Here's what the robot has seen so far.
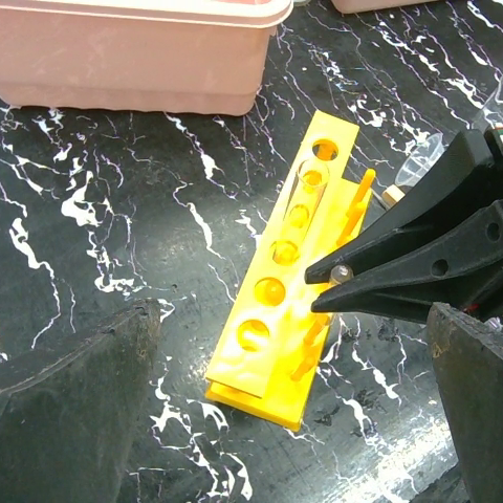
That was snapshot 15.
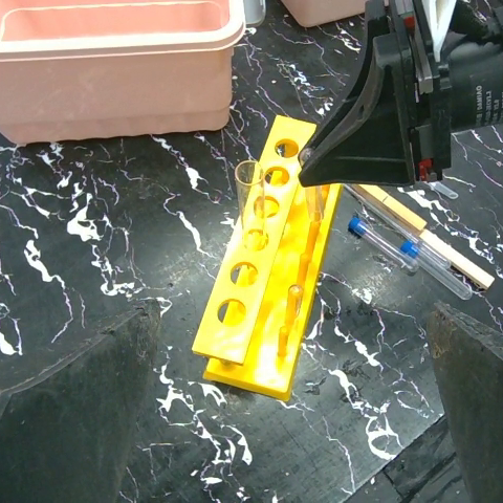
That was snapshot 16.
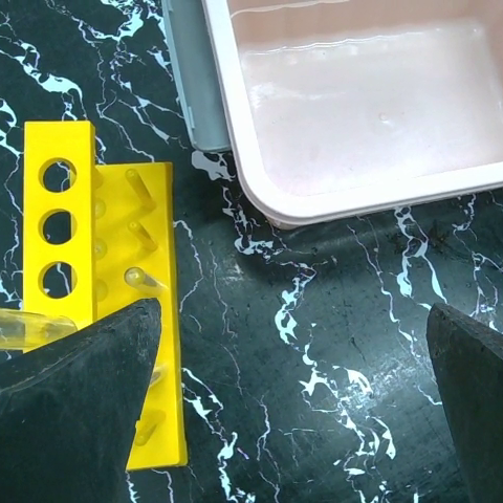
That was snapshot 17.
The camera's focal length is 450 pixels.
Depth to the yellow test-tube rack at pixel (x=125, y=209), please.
Roughly 348 mm.

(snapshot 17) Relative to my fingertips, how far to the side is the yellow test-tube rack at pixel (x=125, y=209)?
131 mm to the left to line up with the yellow test-tube rack at pixel (x=125, y=209).

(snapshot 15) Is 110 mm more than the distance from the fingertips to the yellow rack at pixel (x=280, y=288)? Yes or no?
no

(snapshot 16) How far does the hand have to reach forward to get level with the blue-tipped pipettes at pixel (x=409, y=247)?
Around 220 mm to go.

